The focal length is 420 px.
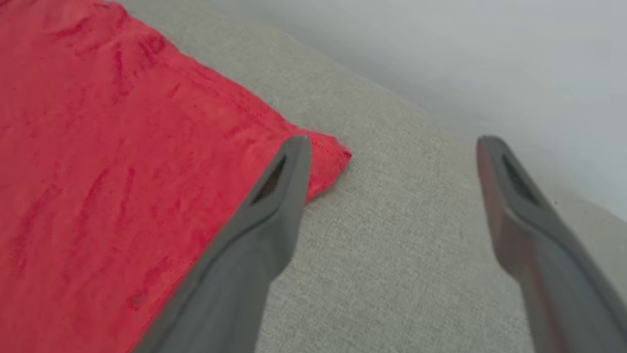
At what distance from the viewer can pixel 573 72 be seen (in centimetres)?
43.7

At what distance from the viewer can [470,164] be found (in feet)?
1.234

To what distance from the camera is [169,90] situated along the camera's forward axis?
35.4 centimetres

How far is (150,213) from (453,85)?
411mm

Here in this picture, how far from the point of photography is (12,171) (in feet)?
0.988

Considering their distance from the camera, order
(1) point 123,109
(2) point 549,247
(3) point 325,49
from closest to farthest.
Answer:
(2) point 549,247 < (1) point 123,109 < (3) point 325,49

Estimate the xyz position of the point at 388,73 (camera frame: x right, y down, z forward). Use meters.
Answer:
(0.108, -0.150, 0.590)

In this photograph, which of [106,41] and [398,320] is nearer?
[398,320]

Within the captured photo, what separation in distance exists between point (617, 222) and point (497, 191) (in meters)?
0.400

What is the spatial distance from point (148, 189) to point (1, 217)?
82 millimetres

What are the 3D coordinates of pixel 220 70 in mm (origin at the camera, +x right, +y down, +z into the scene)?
(-80, -94, 378)

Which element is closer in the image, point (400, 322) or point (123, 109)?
point (400, 322)

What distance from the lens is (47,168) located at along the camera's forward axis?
306mm

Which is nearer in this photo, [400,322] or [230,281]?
[230,281]

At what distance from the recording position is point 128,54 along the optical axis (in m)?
0.368

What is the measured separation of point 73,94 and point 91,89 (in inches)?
0.49

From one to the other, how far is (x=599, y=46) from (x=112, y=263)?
0.486 meters

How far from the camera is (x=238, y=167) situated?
1.068 ft

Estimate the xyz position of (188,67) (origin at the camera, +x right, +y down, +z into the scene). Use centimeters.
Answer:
(-10.5, -9.3, 37.0)

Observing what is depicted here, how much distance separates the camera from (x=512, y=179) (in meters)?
0.084

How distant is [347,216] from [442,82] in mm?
319

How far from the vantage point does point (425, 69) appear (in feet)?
1.805

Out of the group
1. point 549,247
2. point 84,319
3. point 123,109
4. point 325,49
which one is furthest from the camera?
point 325,49
